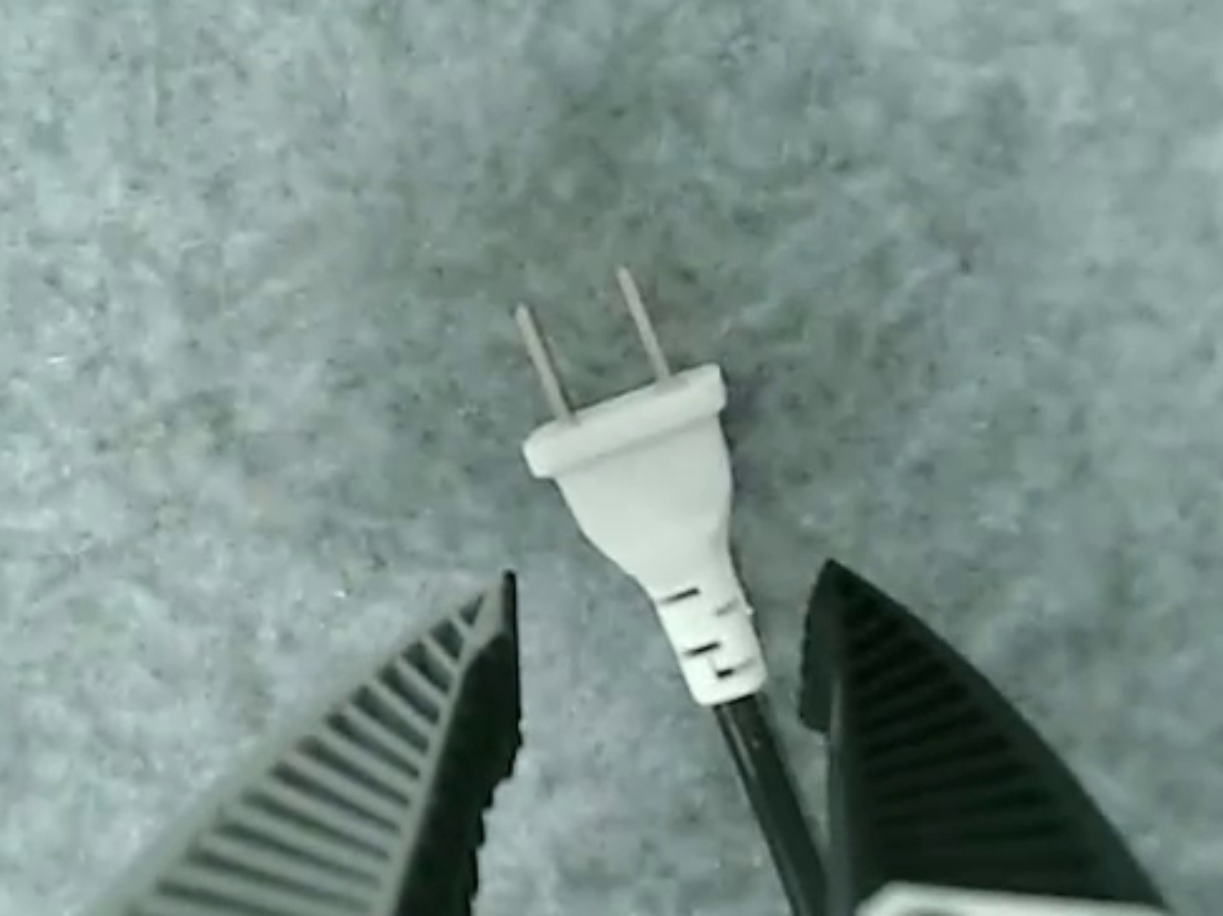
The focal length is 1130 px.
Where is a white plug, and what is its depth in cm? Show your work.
Pixel: (635, 461)
Edges: (567, 502), (731, 478)
Apparent size = sqrt((731 - 567)**2 + (502 - 478)**2) = 166 px
Physical size ~ 2.0 cm
Depth = focal length * physical size / apparent size = 1130 * 2.0 / 166 = 13.6 cm
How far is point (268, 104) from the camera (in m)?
0.15
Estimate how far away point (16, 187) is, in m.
0.16
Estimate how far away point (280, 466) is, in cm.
15.5
